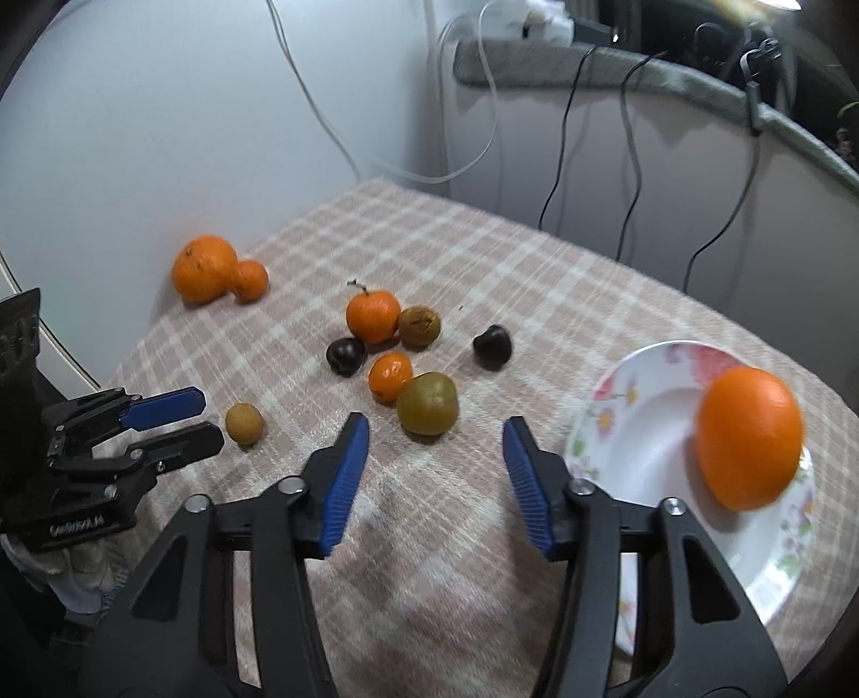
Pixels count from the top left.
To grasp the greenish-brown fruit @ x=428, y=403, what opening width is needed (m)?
0.032 metres
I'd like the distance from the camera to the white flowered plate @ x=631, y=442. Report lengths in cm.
14.4 centimetres
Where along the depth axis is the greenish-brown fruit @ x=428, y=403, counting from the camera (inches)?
6.3 inches
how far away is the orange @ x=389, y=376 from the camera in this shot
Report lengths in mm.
181 millimetres
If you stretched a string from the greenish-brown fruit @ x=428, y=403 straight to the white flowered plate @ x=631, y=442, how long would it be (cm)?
10.9 centimetres
